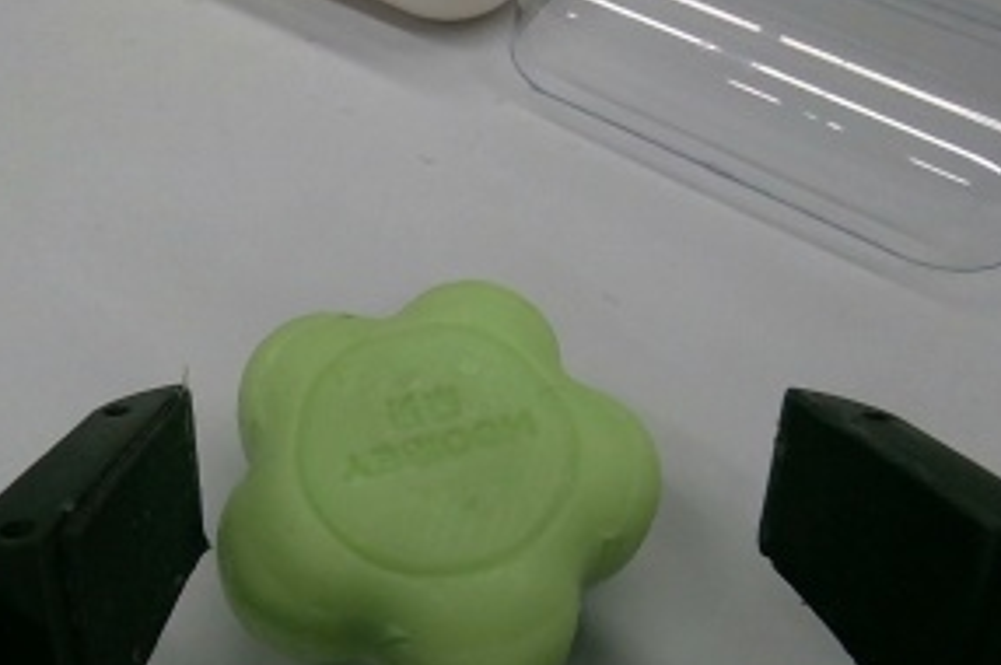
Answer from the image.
* **the green flower-shaped soap width (centimetres):** 6.1
* **the green flower-shaped soap z distance from camera (centimetres):** 10.3
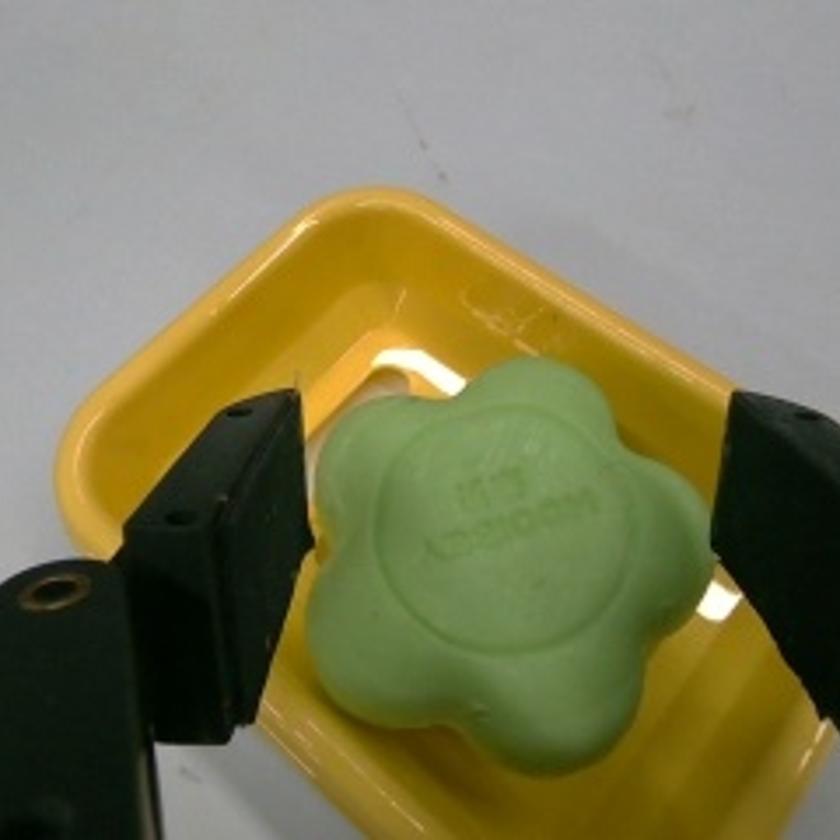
* **the green soap width (centimetres):** 5.9
* **the green soap z distance from camera (centimetres):** 10.9
